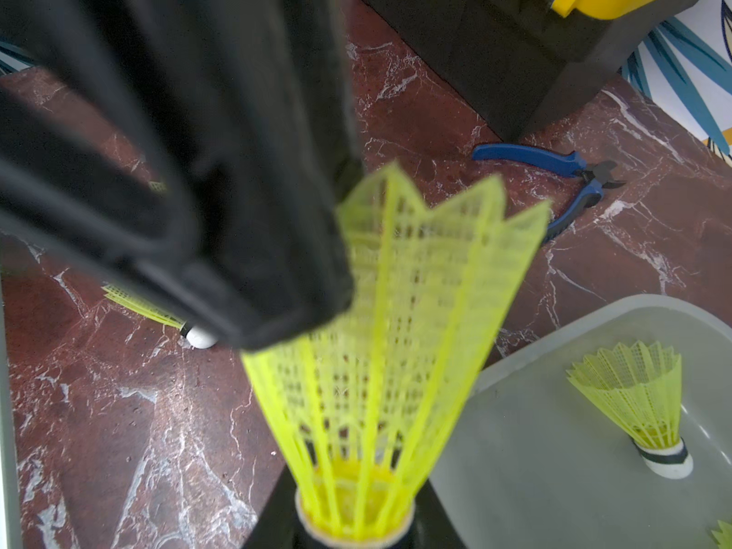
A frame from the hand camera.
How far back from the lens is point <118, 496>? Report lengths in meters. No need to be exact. roughly 0.20 m
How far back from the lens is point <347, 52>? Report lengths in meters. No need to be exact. roughly 0.39 m
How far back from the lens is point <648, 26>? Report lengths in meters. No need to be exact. roughly 0.28 m
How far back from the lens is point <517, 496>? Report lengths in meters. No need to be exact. roughly 0.22 m
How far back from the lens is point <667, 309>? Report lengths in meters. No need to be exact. roughly 0.22 m
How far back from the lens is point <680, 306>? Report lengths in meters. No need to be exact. roughly 0.22 m
